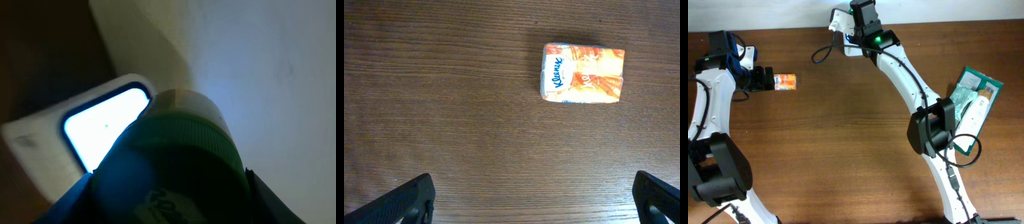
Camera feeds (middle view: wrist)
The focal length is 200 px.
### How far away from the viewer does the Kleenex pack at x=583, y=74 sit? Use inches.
7.4 inches

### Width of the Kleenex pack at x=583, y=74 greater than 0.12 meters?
no

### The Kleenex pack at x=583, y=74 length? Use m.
0.077 meters

